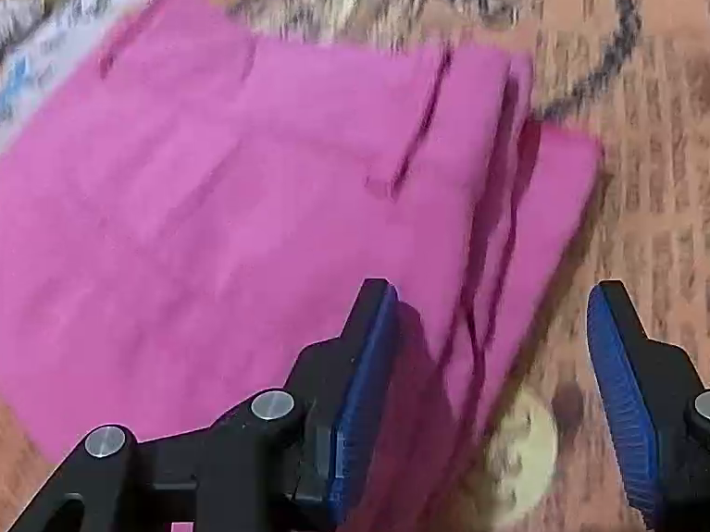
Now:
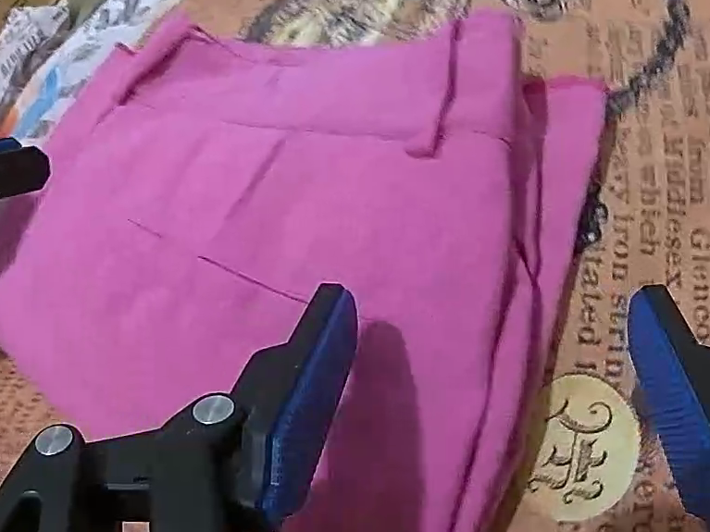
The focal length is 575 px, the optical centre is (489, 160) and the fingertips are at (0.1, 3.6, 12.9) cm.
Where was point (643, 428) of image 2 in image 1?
[562, 434]
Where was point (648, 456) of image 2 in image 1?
[564, 463]
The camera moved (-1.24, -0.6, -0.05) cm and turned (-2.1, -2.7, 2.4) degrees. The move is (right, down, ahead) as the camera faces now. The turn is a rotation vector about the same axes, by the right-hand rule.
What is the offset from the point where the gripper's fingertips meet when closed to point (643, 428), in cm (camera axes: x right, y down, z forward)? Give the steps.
Same point in image 1: (562, 434)
Lens distortion: too large to triangulate
Depth: about 13.4 cm
Right of the camera: about 4.0 cm
Down from the camera: about 7.0 cm
Offset = (right, down, depth) - fingertips = (4.0, 7.0, 13.4) - (0.1, 3.6, 12.9) = (3.9, 3.4, 0.5) cm
Between the fingers? no
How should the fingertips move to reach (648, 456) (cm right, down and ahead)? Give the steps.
Same point in image 1: (564, 463)
Lens distortion: too large to triangulate
Depth: about 12.7 cm
Right of the camera: about 4.0 cm
Down from the camera: about 7.5 cm
Offset = (right, down, depth) - fingertips = (4.0, 7.5, 12.7) - (0.1, 3.6, 12.9) = (3.9, 3.9, -0.2) cm
Between the fingers? no
